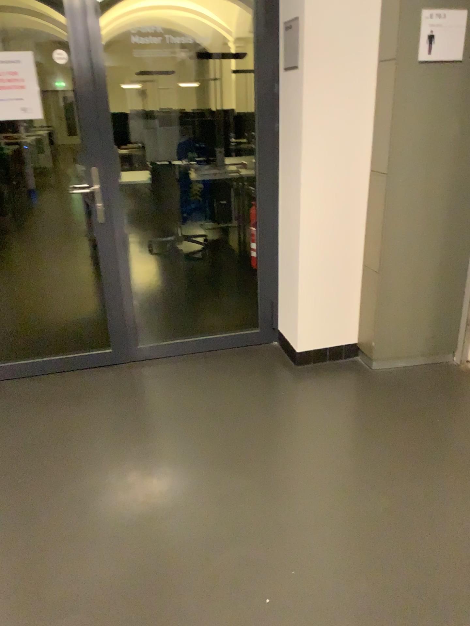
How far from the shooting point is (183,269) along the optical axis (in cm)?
445

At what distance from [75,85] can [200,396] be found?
1.65 metres

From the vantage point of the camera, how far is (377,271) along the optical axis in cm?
269

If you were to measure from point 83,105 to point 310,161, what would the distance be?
1.15 metres

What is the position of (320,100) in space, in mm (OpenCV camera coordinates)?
(413, -982, 2465)

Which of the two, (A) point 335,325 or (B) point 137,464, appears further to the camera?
(A) point 335,325

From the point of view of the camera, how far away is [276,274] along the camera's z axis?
3080mm

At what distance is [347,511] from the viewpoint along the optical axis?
189cm

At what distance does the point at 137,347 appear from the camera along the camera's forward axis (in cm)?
306

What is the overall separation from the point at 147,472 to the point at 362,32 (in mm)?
2207

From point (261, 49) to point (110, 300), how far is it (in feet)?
5.19

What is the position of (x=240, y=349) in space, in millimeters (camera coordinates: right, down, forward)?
(36, 265, 3139)

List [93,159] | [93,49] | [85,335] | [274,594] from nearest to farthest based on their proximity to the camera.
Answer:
[274,594], [93,49], [93,159], [85,335]

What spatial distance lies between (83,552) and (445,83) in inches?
97.8

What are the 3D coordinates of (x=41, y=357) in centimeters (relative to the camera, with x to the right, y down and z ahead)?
(-111, 29, 298)

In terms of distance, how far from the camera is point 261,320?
3.26 m

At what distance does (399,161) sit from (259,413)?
1386 mm

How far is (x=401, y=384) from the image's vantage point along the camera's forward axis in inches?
106

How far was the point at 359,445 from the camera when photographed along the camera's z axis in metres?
2.24

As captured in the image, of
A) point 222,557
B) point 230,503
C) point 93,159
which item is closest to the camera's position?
point 222,557

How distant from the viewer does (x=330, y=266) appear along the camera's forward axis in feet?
9.24

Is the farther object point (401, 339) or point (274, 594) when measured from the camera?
point (401, 339)

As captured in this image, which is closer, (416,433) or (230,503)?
(230,503)
